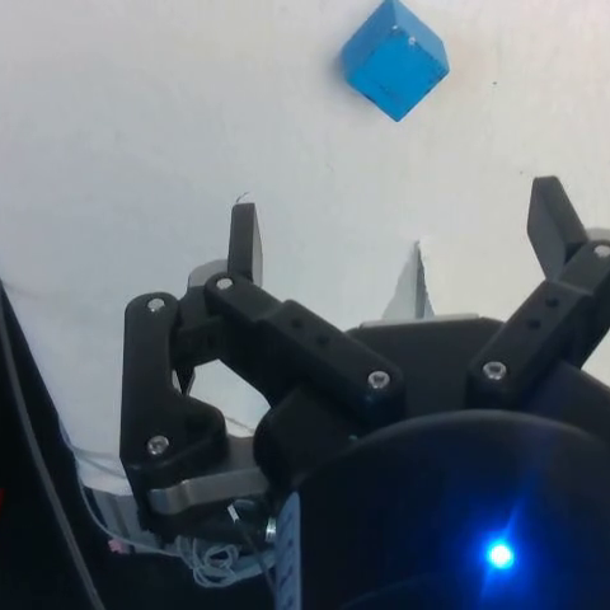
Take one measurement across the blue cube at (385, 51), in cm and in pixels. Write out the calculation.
Physical size ≈ 6.5 cm
Opposite edges: (360, 28), (428, 92)
Size in the image = √((428 − 360)² + (92 − 28)²) = 93 px
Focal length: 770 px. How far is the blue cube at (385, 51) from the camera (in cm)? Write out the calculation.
Distance from the camera = focal length × physical size / size in the image = 770 × 6.5 / 93 = 53.8 cm
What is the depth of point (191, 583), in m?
1.078
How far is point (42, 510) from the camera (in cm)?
115.6
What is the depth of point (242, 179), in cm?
62.4
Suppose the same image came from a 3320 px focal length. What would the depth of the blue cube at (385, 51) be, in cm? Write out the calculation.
Distance from the camera = focal length × physical size / size in the image = 3320 × 6.5 / 93 = 232.0 cm
